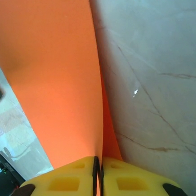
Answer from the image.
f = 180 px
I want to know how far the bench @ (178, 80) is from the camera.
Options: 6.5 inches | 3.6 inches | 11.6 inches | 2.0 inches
2.0 inches
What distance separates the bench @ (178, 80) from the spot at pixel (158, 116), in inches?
0.6 inches
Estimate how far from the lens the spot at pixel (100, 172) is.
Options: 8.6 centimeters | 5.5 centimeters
8.6 centimeters
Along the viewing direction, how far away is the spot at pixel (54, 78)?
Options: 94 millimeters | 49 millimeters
94 millimeters
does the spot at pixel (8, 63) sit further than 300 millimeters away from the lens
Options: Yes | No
No
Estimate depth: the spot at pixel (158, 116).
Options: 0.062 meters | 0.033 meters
0.062 meters
